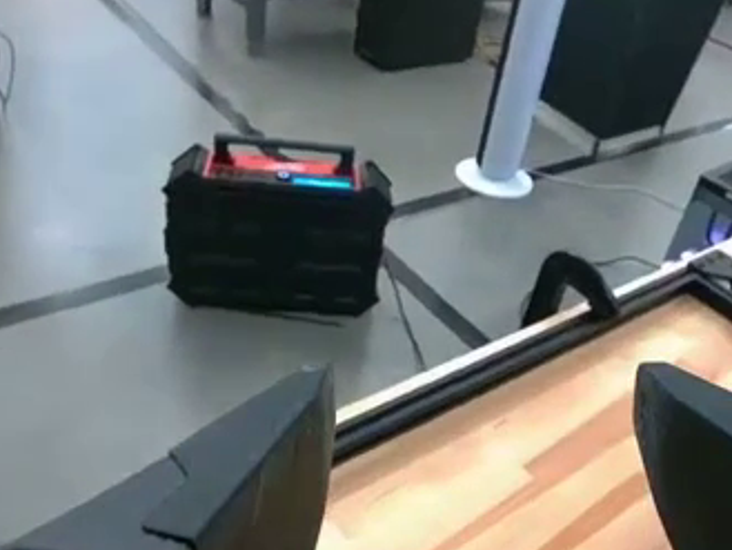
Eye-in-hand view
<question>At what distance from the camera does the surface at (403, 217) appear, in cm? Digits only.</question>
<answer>255.5</answer>
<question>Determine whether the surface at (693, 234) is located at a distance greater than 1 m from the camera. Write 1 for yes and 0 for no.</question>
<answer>1</answer>
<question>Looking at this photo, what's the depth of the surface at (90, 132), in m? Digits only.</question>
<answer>2.825</answer>
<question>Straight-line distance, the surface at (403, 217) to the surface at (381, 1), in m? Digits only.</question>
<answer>1.513</answer>
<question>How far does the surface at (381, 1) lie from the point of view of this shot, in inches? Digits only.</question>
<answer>139.6</answer>
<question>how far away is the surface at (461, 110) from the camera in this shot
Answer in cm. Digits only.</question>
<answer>342.1</answer>
